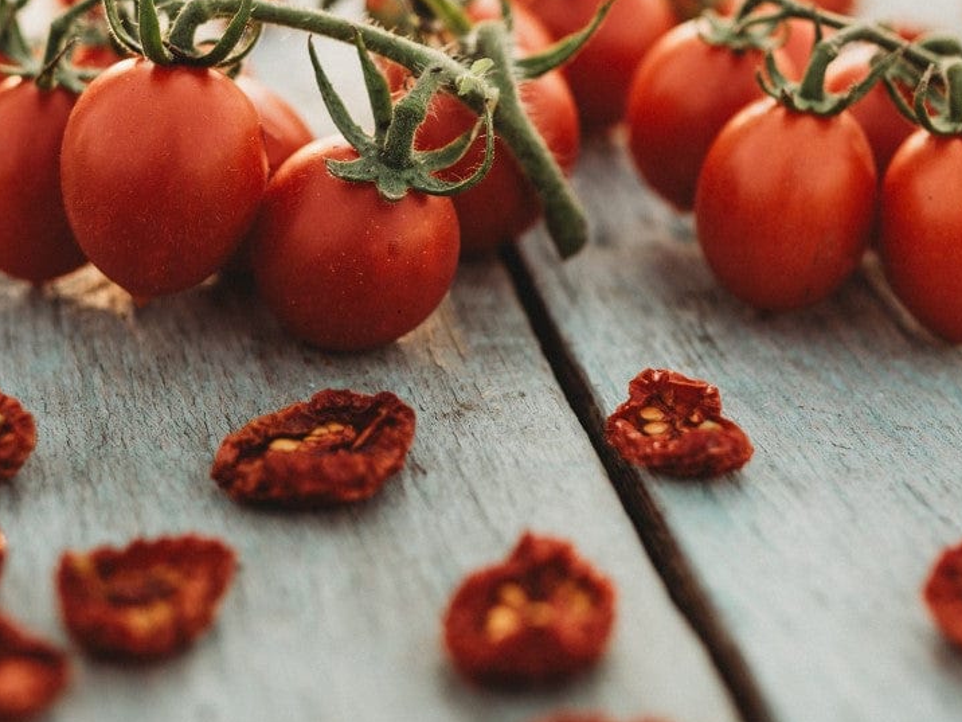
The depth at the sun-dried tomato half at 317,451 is 0.382 m.
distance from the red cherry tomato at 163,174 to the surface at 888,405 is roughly 0.124 m
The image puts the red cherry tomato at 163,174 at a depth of 0.394 m.
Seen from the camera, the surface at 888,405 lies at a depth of 0.410 m.
